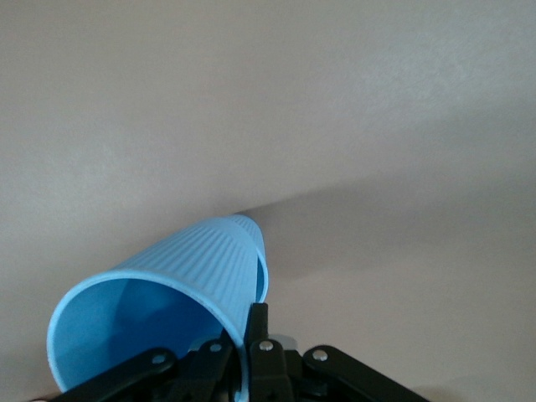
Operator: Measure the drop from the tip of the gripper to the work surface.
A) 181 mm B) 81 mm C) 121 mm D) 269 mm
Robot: A
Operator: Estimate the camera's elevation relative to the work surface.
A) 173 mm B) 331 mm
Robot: B
